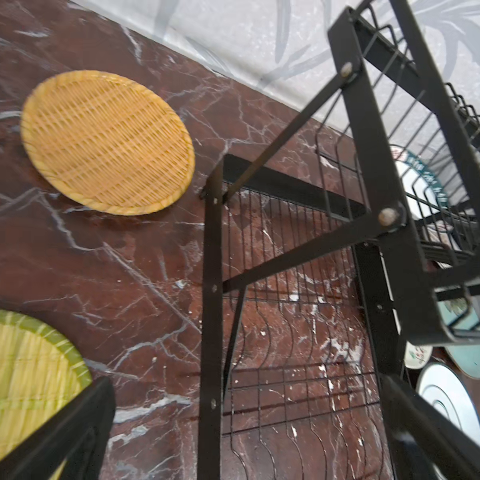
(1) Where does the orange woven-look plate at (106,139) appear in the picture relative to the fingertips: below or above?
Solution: The orange woven-look plate at (106,139) appears above the fingertips in the picture.
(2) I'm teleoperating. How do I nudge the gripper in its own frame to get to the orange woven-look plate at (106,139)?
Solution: Go 168 mm left, 43 mm up and 274 mm forward.
